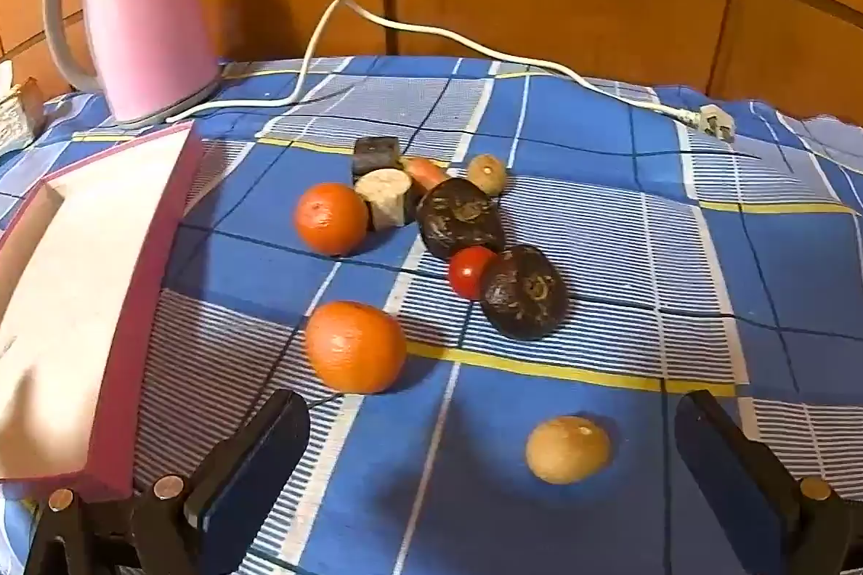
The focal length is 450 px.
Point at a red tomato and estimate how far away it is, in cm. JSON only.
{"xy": [466, 266], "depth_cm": 21.1}
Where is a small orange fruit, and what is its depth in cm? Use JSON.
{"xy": [354, 344], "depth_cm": 15.9}
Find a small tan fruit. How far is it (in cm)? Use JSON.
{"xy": [567, 449], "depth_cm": 14.2}
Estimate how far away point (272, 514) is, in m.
0.130
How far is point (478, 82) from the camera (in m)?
0.414
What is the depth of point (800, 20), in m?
0.370
